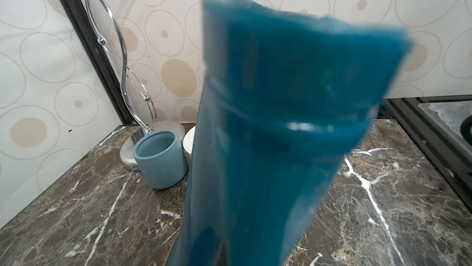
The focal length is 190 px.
- the grey-blue cup at <170, 163> end-to-end length: 10.0 centimetres
- viewer distance to the grey-blue cup at <170, 163>: 32.9 centimetres
